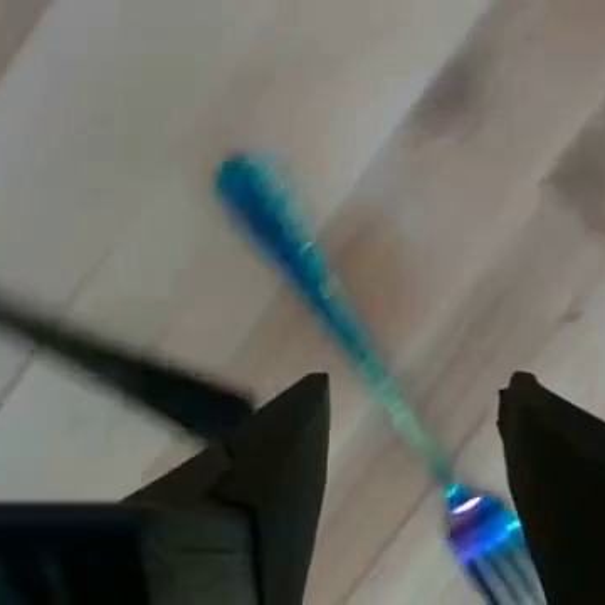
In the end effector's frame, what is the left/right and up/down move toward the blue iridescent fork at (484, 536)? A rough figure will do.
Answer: right: 3 cm / down: 8 cm
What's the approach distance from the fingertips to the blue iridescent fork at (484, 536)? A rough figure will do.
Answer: 5 cm
